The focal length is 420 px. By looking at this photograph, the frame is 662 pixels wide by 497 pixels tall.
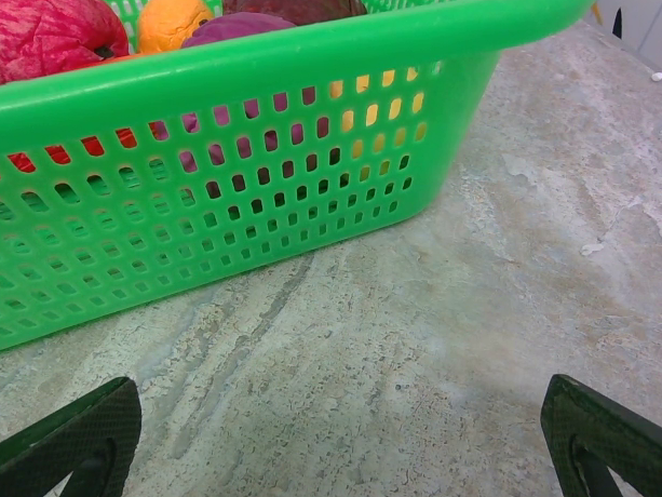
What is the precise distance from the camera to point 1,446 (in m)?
0.065

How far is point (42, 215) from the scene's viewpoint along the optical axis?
107 millimetres

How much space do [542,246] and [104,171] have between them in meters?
0.159

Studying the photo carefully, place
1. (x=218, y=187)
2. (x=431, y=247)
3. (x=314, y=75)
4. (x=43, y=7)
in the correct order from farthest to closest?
(x=43, y=7) > (x=431, y=247) > (x=218, y=187) > (x=314, y=75)

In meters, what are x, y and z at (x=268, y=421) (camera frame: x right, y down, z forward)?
(-0.019, 0.053, 0.130)

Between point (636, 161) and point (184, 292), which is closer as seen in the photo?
point (184, 292)

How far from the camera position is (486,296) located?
6.15 inches

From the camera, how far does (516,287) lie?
0.519 ft

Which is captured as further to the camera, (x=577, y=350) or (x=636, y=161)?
(x=636, y=161)

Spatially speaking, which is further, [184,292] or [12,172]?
[184,292]

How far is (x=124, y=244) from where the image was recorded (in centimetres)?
12.8

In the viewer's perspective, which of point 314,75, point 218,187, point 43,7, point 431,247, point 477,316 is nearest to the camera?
point 314,75

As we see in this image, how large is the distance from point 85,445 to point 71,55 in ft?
0.653

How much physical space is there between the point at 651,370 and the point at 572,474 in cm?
7.5

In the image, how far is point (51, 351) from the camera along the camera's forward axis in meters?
0.150

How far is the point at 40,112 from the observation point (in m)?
0.071

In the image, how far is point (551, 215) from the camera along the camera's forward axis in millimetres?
183

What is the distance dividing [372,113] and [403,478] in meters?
0.104

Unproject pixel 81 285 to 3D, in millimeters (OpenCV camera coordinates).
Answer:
(-81, 12, 135)

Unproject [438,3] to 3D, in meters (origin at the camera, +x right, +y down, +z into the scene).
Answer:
(0.024, -0.053, 0.091)

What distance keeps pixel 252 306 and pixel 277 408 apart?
0.135 ft

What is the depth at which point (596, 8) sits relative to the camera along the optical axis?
1.364 ft

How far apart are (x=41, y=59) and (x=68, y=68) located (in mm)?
11
